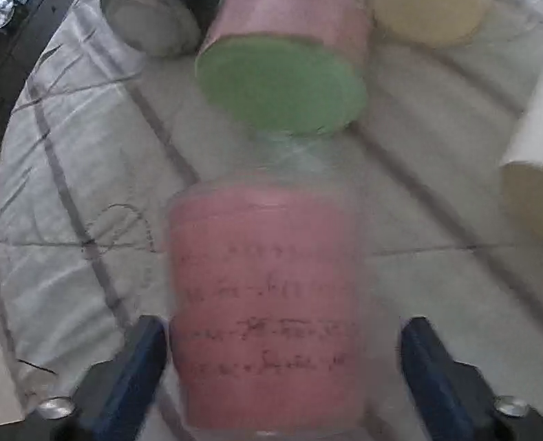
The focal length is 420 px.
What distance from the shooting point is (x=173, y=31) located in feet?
0.67

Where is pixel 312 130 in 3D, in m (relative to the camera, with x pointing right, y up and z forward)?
(0.017, 0.037, 0.172)

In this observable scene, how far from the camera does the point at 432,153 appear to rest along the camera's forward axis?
15.8 centimetres

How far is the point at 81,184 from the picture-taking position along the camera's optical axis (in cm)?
20.5

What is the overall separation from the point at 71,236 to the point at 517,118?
211 millimetres

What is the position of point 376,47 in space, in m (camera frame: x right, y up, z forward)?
(0.050, 0.083, 0.186)

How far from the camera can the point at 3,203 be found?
0.727 ft

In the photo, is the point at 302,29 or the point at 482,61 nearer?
the point at 302,29

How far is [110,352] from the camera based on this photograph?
0.531 ft

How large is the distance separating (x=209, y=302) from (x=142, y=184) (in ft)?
0.36

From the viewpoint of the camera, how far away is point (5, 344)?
0.600 feet

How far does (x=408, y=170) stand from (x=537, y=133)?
58 mm

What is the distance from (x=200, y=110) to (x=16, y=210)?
123 mm

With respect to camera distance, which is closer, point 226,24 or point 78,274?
point 226,24

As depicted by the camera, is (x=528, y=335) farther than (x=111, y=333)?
No

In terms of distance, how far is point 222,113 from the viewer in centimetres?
19.7

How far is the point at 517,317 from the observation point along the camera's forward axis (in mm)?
124

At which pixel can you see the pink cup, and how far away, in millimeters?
(267,321), 92 millimeters
